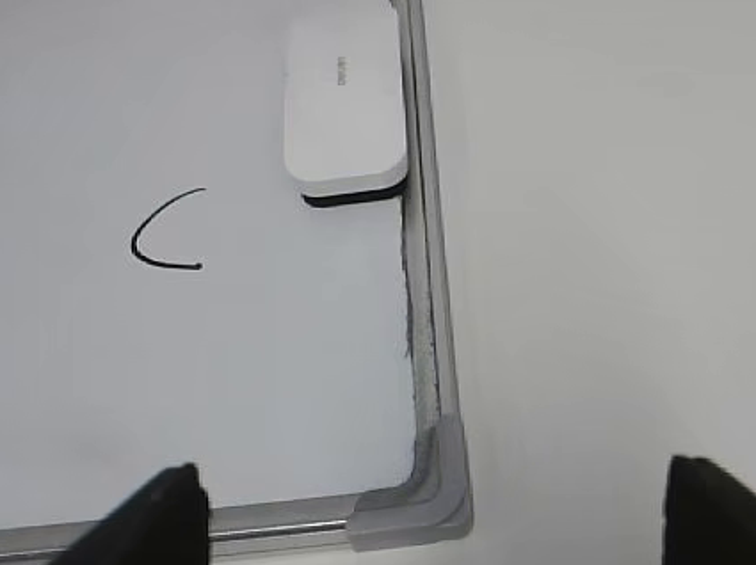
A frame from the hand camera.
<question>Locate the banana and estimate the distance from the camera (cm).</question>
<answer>not in this picture</answer>
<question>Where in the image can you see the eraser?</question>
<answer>(342, 105)</answer>
